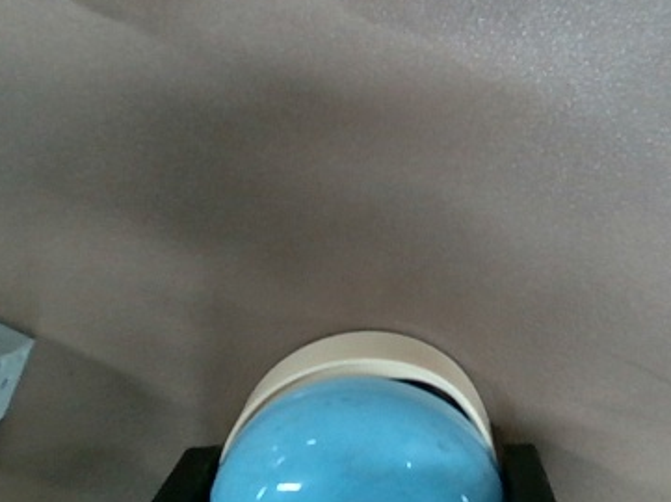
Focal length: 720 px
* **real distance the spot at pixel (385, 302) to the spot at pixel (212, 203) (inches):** 1.6
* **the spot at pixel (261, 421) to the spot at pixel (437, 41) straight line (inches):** 3.1
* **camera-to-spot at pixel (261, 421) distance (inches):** 5.3
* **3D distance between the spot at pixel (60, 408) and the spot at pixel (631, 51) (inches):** 5.5
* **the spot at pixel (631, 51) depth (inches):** 5.3
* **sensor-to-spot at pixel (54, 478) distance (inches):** 6.6
